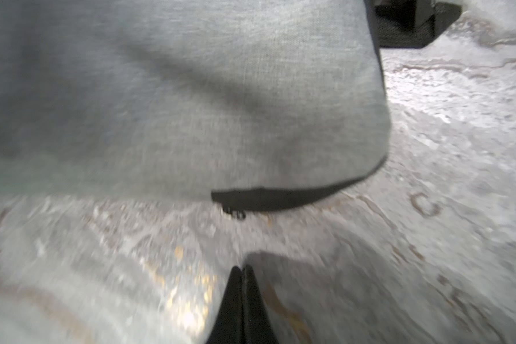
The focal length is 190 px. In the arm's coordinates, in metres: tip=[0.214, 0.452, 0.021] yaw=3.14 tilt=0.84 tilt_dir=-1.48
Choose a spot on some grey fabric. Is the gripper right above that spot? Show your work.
Grey fabric: at (179, 99)
Going straight down, the gripper lands at: (249, 277)
Offset right in the image ≈ -0.037 m
Offset up in the image ≈ 0.089 m
Image right, in the arm's axes = (cos(yaw), sin(yaw)) = (cos(3.14), sin(3.14)) = (-1.000, 0.002)
Image up, in the arm's axes = (-sin(yaw), cos(yaw)) = (-0.002, -1.000)
Move = offset right × image right + offset up × image up = -0.037 × (-1.000, 0.002) + 0.089 × (-0.002, -1.000) = (0.037, -0.089) m
New position = tip + move = (0.214, 0.452) + (0.037, -0.089) = (0.251, 0.363) m
Length of the move = √(0.037² + (-0.089)²) = 0.096 m
Lined up (within 0.02 m)? 0.096 ≥ 0.02, so no
